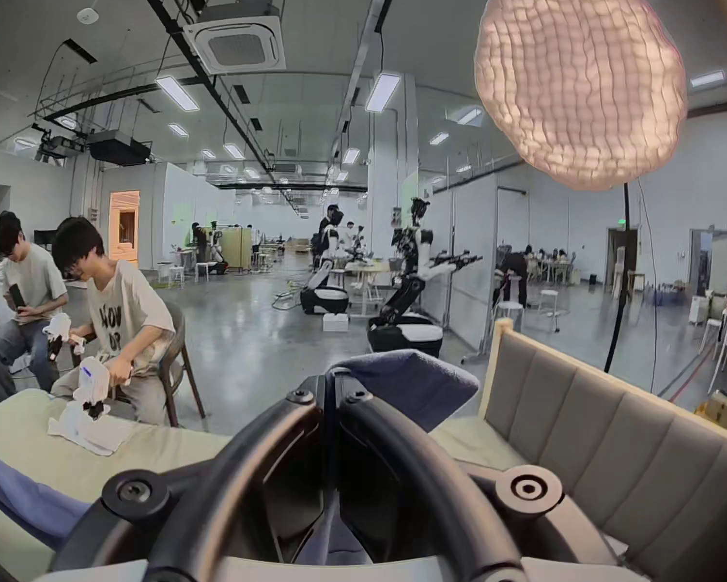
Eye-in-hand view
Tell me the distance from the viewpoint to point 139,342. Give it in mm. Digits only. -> 806
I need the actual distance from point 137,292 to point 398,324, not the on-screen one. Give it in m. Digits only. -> 2.156
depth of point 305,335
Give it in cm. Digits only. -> 315.8
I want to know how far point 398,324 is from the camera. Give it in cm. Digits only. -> 260.2
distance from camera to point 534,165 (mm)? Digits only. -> 880
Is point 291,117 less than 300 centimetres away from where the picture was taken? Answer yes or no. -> No.
